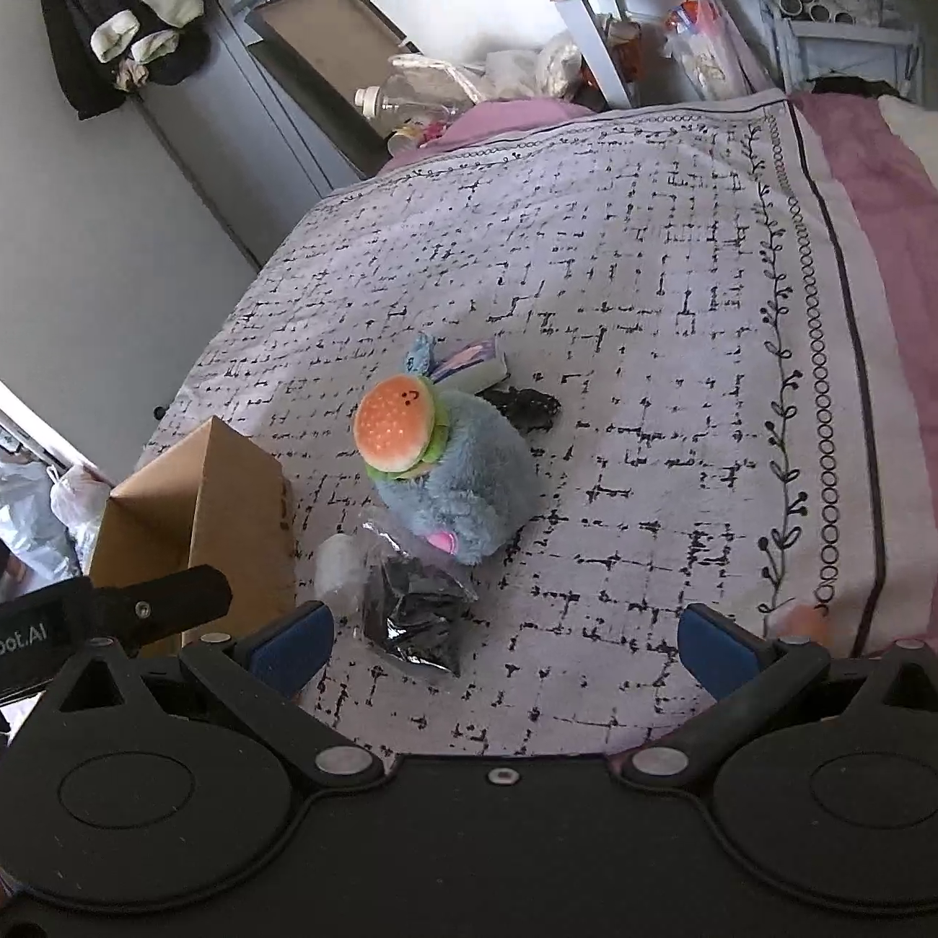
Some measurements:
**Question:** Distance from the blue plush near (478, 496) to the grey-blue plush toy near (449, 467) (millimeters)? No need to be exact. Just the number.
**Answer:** 21

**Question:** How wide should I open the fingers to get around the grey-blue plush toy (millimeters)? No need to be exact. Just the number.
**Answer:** 107

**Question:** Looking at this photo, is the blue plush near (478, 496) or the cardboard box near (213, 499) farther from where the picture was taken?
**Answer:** cardboard box

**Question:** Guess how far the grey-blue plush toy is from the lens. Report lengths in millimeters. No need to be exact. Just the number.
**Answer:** 268

